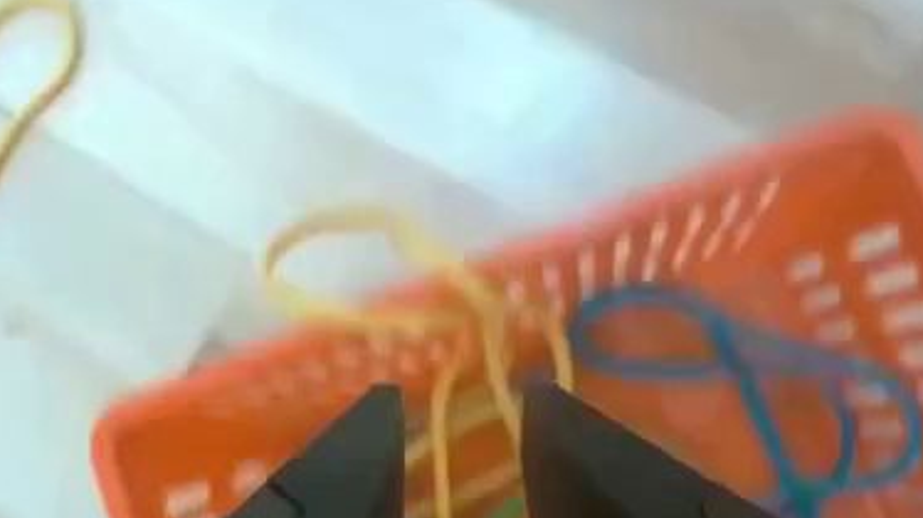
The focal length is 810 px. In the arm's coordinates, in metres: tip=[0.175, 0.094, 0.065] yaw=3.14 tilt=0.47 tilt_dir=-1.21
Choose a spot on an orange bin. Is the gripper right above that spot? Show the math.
Orange bin: at (879, 297)
Where the gripper would land: (496, 383)
Error right in the image ≈ 0.077 m
Error up in the image ≈ 0.018 m
Image right, in the arm's axes = (cos(yaw), sin(yaw)) = (cos(3.14), sin(3.14)) = (-1.000, 0.002)
Image up, in the arm's axes = (-sin(yaw), cos(yaw)) = (-0.002, -1.000)
Move = error right × image right + error up × image up = 0.077 × (-1.000, 0.002) + 0.018 × (-0.002, -1.000) = (-0.077, -0.018) m
Target = tip + move = (0.175, 0.094) + (-0.077, -0.018) = (0.098, 0.076) m
Distance to move = √((-0.077)² + (-0.018)²) = 0.079 m
Lined up (within 0.02 m)? 0.079 ≥ 0.02, so no
